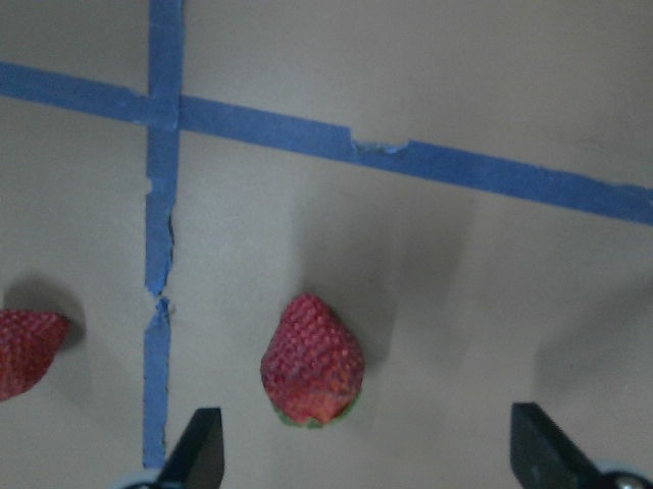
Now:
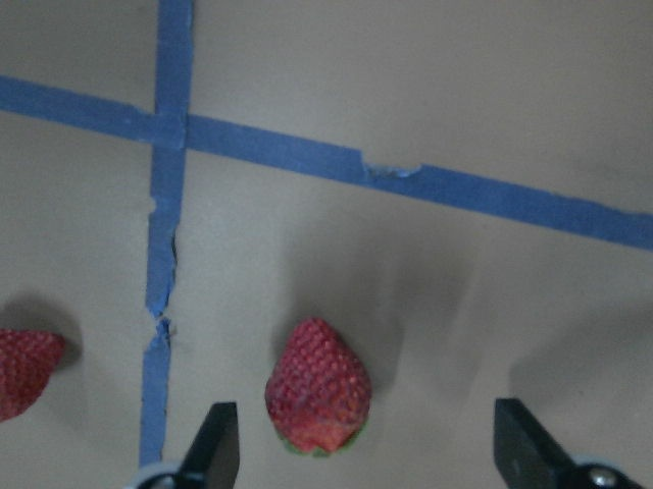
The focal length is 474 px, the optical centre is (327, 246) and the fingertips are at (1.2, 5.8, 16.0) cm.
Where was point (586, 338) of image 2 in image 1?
[577, 312]
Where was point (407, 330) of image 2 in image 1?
[399, 305]
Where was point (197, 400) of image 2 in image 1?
[197, 378]
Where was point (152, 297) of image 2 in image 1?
[151, 277]
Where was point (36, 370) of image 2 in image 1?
[41, 348]
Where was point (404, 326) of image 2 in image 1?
[396, 301]
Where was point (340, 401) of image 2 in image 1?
[332, 373]
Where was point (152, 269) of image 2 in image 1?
[150, 249]
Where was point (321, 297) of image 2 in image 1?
[315, 274]
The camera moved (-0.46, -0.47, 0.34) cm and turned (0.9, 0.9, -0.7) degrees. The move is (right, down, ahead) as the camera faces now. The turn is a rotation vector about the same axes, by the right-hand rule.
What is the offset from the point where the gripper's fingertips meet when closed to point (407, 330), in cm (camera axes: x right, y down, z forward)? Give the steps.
Match in image 1: (399, 305)
Lens distortion: small
With the camera's turn undone = (399, 305) rotated by (-0.9, -0.9, 0.7) degrees = (391, 313)
Parallax in y = 313 - 330 = -17 px
Pixels from centre = 313 - 246 = 67 px
Depth = (focal length * move down - pixels from centre * move ahead) / parallax = (474 * (-0.47) - 67 * 0.34) / (-17) = (-222.78 - 22.78) / (-17) = -245.56 / (-17) = 14.4 cm
Right of the camera = (x - centre x) * depth / focal length = (407 - 327) * 14.4 / 474 = 2.4 cm
Down from the camera = (y - centre y) * depth / focal length = (330 - 246) * 14.4 / 474 = 2.6 cm
Offset = (right, down, depth) - fingertips = (2.4, 2.6, 14.4) - (1.2, 5.8, 16.0) = (1.2, -3.2, -1.6) cm
Between the fingers? no
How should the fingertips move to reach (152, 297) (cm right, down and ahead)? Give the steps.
Match in image 1: (151, 277)
Lens distortion: small
With the camera's turn undone = (151, 277) rotated by (-0.9, -0.9, 0.7) degrees = (142, 282)
Parallax in y = 282 - 297 = -15 px
Pixels from centre = 282 - 246 = 36 px
Depth = (focal length * move down - pixels from centre * move ahead) / parallax = (474 * (-0.47) - 36 * 0.34) / (-15) = (-222.78 - 12.24) / (-15) = -235.02 / (-15) = 15.7 cm
Right of the camera = (x - centre x) * depth / focal length = (152 - 327) * 15.7 / 474 = -5.8 cm
Down from the camera = (y - centre y) * depth / focal length = (297 - 246) * 15.7 / 474 = 1.7 cm
Offset = (right, down, depth) - fingertips = (-5.8, 1.7, 15.7) - (1.2, 5.8, 16.0) = (-7.0, -4.1, -0.3) cm
Between the fingers? no
